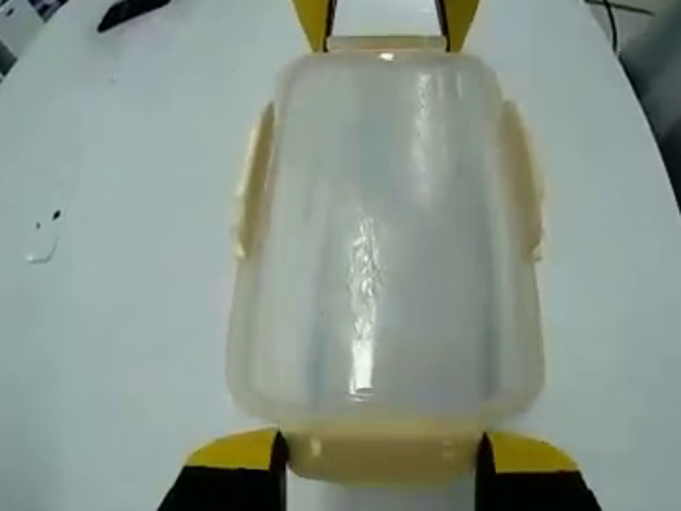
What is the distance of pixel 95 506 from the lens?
223mm

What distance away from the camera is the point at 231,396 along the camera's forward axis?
0.241 meters

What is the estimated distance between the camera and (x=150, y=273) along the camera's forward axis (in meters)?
0.294

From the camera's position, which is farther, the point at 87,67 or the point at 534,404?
the point at 87,67

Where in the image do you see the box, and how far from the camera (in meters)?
(386, 245), 0.187 meters

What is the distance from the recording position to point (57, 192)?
374 mm

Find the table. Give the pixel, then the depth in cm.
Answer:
(87, 330), 28.7 cm

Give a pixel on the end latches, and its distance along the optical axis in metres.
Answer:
[381,453], 0.110 metres

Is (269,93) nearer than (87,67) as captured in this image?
Yes

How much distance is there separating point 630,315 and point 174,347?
310 millimetres

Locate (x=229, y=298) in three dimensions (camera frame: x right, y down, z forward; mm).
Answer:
(-77, 29, 270)

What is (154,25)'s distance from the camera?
0.495m

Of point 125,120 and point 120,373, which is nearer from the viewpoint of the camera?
point 120,373

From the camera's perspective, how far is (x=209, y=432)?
0.234 metres

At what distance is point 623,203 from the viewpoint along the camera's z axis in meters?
0.239

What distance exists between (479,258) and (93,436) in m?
0.304

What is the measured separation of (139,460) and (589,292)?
0.329 meters

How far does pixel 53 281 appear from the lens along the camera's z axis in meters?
0.319

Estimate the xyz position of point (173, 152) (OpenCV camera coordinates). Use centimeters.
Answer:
(-16.0, -9.5, 34.7)

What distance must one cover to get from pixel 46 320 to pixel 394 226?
1.104 ft
